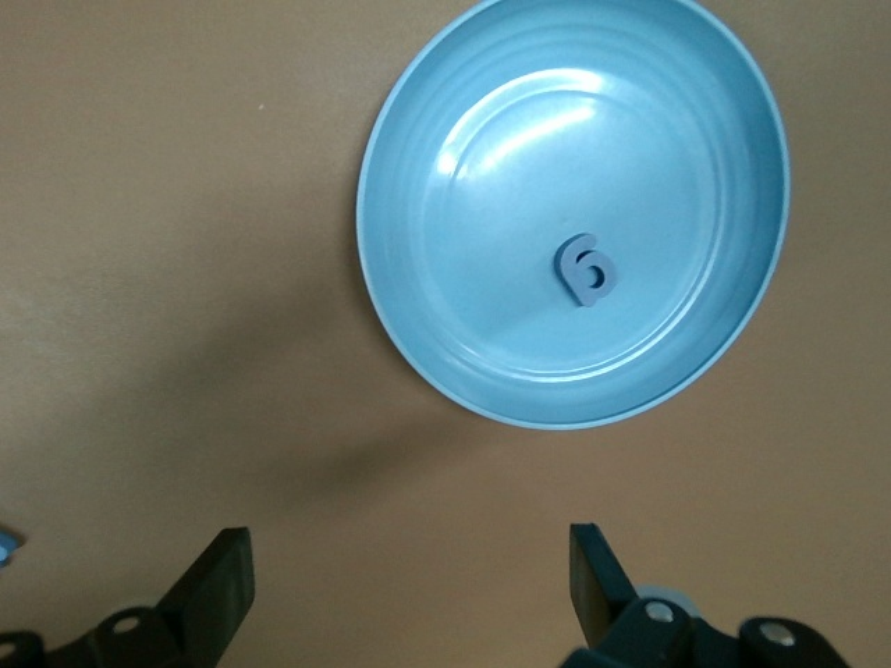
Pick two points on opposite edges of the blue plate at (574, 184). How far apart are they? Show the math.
Physical size ≈ 19.5 cm
Edges: (358, 214), (787, 214)
Apparent size = 787 - 358 = 429 px
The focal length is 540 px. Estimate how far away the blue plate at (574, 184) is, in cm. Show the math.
Depth = focal length * physical size / apparent size = 540 * 19.5 / 429 = 24.5 cm
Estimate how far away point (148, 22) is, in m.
0.219
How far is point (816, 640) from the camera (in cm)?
9.3
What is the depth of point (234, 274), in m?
0.251
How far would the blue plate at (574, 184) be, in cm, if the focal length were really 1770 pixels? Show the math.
Depth = focal length * physical size / apparent size = 1770 * 19.5 / 429 = 80.5 cm
